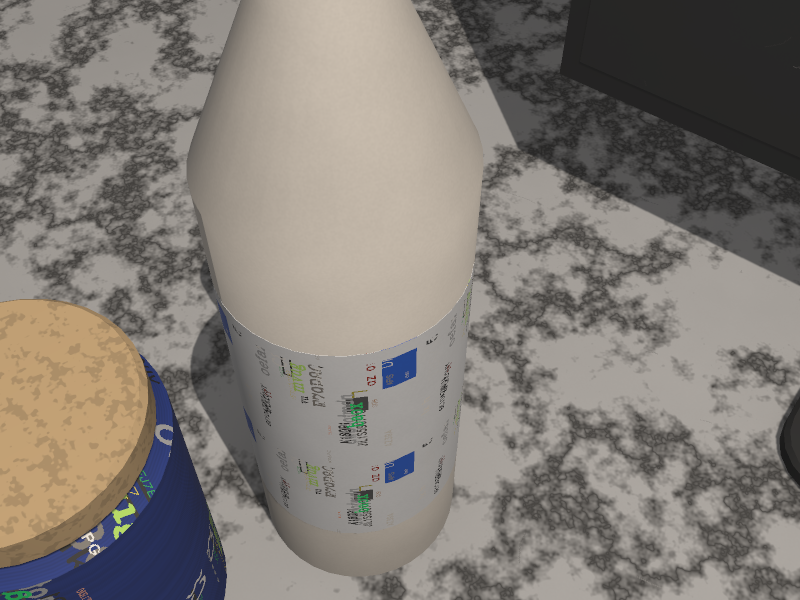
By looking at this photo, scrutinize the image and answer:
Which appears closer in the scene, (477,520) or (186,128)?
(477,520)

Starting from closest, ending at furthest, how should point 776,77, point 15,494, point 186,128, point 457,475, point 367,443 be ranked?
point 15,494, point 367,443, point 776,77, point 457,475, point 186,128

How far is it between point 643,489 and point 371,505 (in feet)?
0.43

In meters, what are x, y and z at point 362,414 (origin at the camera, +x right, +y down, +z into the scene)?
(-0.011, 0.033, 0.273)

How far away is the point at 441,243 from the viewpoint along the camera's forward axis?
0.23m

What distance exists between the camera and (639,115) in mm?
531

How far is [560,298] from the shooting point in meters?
0.45

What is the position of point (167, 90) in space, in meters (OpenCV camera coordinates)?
(-0.133, -0.120, 0.545)

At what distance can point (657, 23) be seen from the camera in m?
0.38

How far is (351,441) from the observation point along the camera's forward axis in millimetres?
285

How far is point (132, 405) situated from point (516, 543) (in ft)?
0.59

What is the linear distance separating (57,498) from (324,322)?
0.08 meters

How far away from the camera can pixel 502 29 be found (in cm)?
57.9

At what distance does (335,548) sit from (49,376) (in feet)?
0.43

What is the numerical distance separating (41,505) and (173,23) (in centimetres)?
41.1

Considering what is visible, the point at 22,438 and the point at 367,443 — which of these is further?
the point at 367,443

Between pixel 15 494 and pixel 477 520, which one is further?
pixel 477 520

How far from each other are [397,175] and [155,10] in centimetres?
43.3

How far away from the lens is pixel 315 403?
0.884 feet

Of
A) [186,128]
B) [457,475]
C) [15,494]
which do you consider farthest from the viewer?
[186,128]

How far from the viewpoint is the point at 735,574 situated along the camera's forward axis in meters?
0.37

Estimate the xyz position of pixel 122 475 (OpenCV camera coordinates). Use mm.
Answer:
(-73, 46, 251)

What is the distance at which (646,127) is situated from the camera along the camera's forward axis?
1.723 feet
